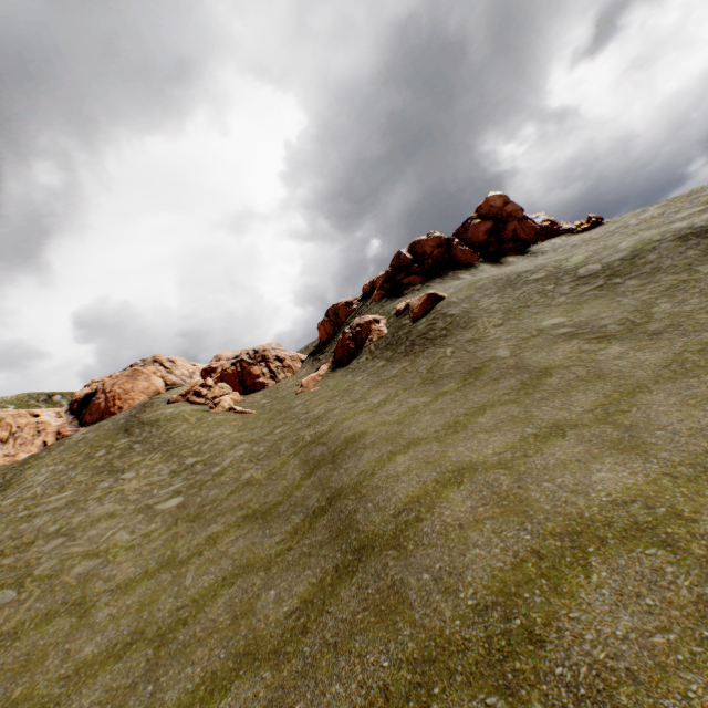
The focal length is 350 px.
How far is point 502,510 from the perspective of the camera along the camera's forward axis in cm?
684

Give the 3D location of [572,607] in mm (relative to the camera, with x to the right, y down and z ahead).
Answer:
(2934, 3409, 4754)

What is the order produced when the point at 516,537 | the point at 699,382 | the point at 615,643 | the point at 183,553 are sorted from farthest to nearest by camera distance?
the point at 183,553 → the point at 699,382 → the point at 516,537 → the point at 615,643

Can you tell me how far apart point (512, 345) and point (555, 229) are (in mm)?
30502

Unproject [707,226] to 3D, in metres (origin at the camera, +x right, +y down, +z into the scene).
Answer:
(17.21, -6.22, 17.23)

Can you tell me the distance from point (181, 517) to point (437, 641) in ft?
45.5

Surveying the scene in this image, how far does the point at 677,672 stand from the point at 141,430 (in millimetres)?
32467

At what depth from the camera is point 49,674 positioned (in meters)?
9.18

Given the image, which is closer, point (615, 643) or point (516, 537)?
point (615, 643)

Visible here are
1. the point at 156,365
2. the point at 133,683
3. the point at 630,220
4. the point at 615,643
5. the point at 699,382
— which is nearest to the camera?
the point at 615,643

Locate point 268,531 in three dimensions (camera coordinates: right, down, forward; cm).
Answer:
(-276, 572, 1140)

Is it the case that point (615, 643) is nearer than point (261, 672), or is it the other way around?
point (615, 643)

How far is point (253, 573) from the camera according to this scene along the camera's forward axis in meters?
9.64

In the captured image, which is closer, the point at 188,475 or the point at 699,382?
the point at 699,382

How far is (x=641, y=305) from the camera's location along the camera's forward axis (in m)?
14.8

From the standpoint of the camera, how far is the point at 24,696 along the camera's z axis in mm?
8727

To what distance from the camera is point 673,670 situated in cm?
379

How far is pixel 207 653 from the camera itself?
775cm

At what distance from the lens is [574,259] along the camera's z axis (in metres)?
23.0

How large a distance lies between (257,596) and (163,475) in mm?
15422

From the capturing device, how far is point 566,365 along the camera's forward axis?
1287cm

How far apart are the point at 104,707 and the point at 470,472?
31.2ft

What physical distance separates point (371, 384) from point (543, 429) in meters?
13.2
